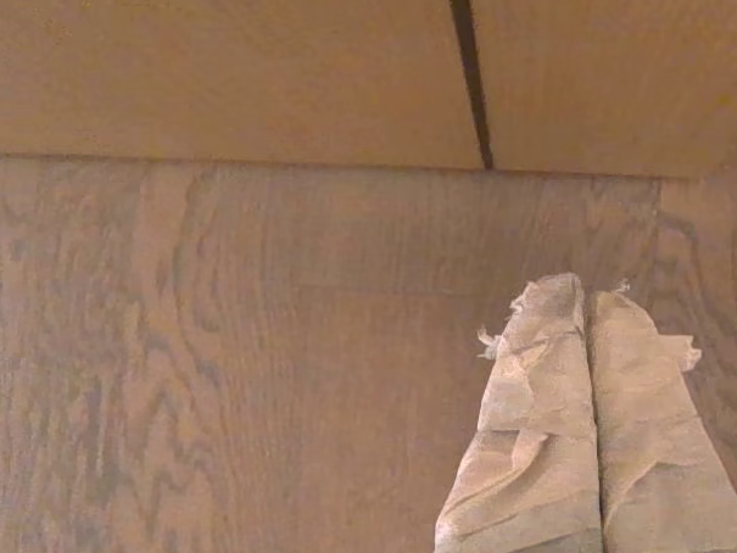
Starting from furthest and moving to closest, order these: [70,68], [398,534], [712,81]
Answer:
1. [398,534]
2. [70,68]
3. [712,81]

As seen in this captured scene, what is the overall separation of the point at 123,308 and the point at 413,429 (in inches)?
9.16

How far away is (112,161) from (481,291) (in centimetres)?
29.0

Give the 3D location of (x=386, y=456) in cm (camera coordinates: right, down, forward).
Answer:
(1.4, 13.2, 58.1)

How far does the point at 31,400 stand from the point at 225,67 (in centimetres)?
35.3

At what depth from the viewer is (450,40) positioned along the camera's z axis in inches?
13.07

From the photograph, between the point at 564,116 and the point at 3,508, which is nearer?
the point at 564,116

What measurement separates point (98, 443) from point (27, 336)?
0.096 meters

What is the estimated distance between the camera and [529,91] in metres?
0.388

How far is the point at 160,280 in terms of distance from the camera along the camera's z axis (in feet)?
2.034

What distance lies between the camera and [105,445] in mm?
618

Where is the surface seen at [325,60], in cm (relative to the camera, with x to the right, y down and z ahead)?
(-1.7, -9.6, 37.0)

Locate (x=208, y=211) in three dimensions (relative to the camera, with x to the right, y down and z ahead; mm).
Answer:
(-114, -47, 618)

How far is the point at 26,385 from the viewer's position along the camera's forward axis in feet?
2.073

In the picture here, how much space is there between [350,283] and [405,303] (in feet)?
0.142

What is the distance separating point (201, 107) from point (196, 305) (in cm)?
19.1

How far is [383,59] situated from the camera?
1.191 feet

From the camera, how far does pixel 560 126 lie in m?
0.440

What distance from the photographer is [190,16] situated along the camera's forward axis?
0.334 m

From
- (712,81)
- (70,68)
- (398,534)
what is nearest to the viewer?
(712,81)

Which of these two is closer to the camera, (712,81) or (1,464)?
(712,81)

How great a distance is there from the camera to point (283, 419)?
59.6 centimetres

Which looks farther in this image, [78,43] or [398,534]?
[398,534]
